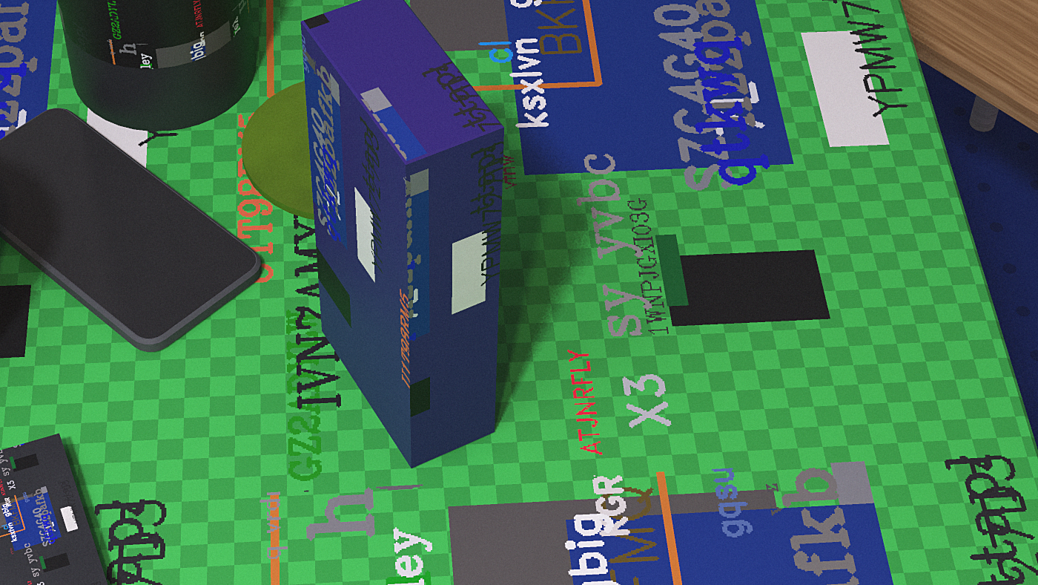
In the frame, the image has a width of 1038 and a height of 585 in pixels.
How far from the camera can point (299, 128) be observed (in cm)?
96.7

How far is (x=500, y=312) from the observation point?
2.961 ft

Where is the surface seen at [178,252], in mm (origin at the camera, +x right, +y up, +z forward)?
(-150, 18, 909)

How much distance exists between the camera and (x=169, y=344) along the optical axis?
0.883 meters

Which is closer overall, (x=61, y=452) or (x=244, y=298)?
(x=61, y=452)

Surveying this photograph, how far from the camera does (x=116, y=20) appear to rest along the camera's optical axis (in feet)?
3.010

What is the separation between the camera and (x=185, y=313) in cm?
88.6

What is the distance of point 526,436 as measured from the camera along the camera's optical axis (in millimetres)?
859

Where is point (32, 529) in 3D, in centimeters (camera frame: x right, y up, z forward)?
(-18.9, -9.2, 80.7)

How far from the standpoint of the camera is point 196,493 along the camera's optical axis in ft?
2.742

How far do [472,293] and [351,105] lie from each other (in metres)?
0.091

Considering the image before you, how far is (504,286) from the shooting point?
2.993 ft

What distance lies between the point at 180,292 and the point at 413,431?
0.443 ft

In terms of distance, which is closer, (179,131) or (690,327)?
(690,327)

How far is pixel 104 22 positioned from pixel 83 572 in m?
0.260

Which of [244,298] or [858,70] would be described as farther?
[858,70]

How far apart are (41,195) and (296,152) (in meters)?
0.116
